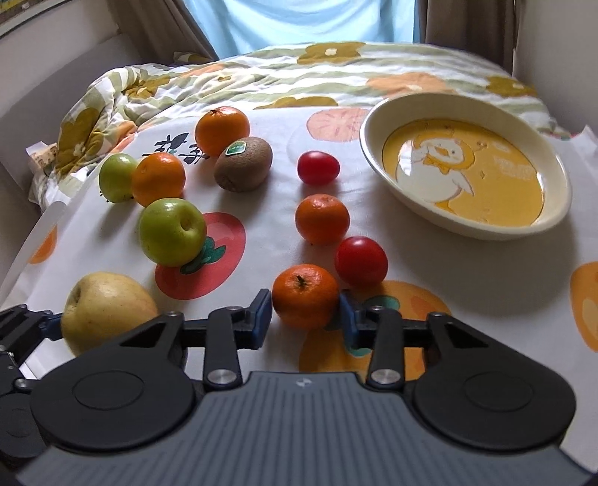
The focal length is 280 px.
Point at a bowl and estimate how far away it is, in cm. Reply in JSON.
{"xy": [377, 165], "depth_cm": 19.0}
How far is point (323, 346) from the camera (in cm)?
15.3
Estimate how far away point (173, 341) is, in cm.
7.2
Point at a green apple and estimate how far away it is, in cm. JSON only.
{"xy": [173, 232], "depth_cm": 17.8}
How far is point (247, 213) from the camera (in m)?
0.231
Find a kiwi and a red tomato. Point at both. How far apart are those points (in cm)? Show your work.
Kiwi: pixel (244, 163), depth ≈ 22.5 cm
Red tomato: pixel (360, 260), depth ≈ 15.9 cm
Offset in the image plane ≈ 11.0 cm
Depth offset = 22.5 − 15.9 = 6.6 cm
Distance = √(offset in the image plane² + depth offset²) = √(11.0² + 6.6²) = 12.8 cm
